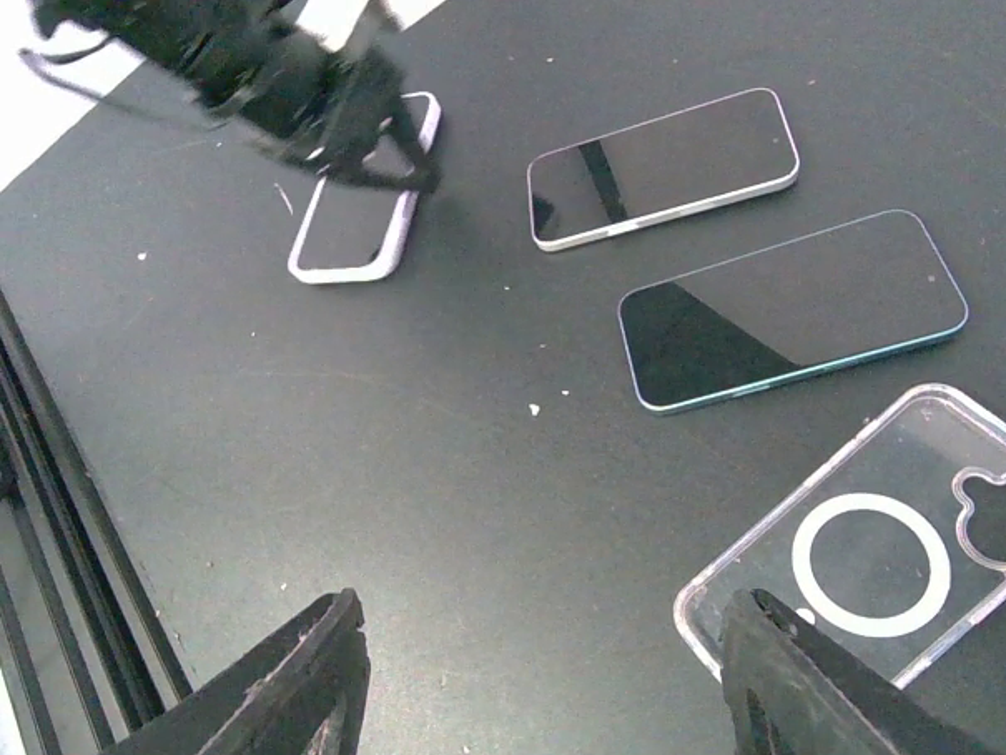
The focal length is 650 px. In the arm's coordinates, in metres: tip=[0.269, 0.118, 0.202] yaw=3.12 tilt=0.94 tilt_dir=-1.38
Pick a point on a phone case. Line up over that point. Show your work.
Phone case: at (903, 473)
Spot straight below the gripper: (676, 683)
Error right in the image ≈ 0.100 m
Error up in the image ≈ 0.079 m
Image right, in the arm's axes = (cos(yaw), sin(yaw)) = (cos(3.12), sin(3.12)) = (-1.000, 0.022)
Image up, in the arm's axes = (-sin(yaw), cos(yaw)) = (-0.022, -1.000)
Move = error right · image right + error up · image up = 0.100 · (-1.000, 0.022) + 0.079 · (-0.022, -1.000) = (-0.102, -0.077) m
Target = tip + move = (0.269, 0.118) + (-0.102, -0.077) = (0.167, 0.041) m
Length of the move = √((-0.102)² + (-0.077)²) = 0.128 m
Lined up to begin with (within 0.02 m)? 0.128 ≥ 0.02, so no
